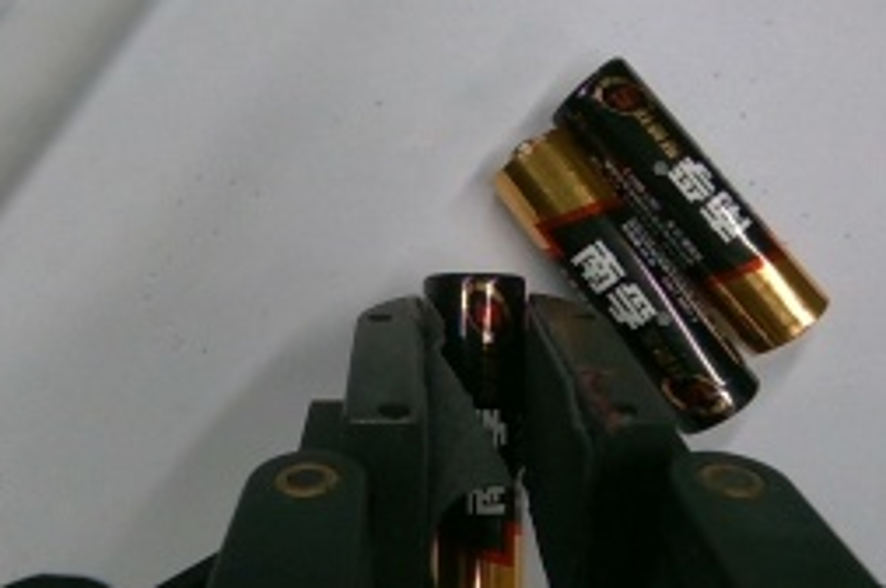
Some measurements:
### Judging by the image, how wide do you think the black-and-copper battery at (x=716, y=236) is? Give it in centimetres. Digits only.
1.2

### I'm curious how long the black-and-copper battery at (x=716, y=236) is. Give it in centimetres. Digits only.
4.8

